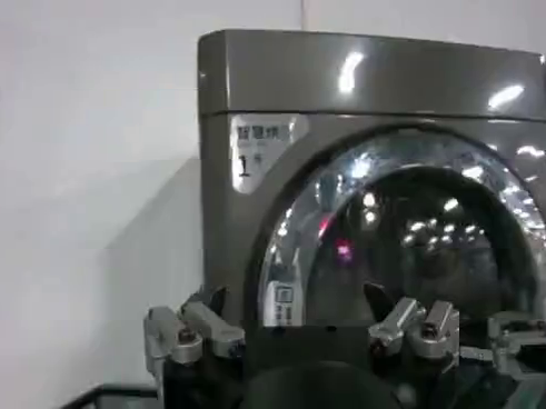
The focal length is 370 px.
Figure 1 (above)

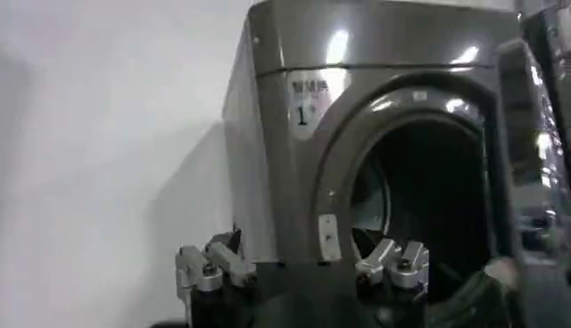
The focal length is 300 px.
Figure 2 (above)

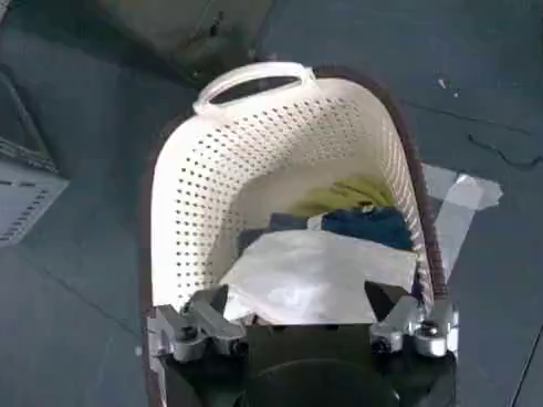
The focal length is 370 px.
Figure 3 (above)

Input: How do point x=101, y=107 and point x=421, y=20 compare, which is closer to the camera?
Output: point x=421, y=20
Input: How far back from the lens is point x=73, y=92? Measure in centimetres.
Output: 80 centimetres
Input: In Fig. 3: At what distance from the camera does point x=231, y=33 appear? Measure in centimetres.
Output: 61 centimetres
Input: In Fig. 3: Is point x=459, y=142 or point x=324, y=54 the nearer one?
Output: point x=459, y=142
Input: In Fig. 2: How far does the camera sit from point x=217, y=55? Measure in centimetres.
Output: 139 centimetres
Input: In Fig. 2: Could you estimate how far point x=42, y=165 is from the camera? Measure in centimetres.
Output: 113 centimetres
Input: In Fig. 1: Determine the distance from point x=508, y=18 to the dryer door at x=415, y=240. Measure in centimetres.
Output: 182 centimetres
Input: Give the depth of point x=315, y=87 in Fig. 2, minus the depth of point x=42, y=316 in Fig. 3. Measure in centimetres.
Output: -17 centimetres
